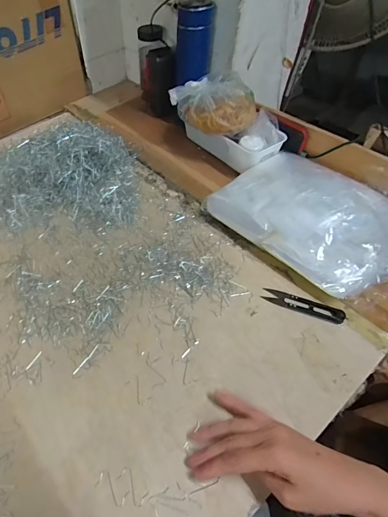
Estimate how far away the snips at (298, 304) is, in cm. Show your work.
Edge pixels: (265, 290), (346, 316)
Physical size ≈ 11.4 cm
Apparent size = √((346 - 265)² + (316 - 290)²) = 85 px
Focal length ≈ 340 px
Distance = focal length · physical size / apparent size = 340 · 11.4 / 85 = 45.6 cm
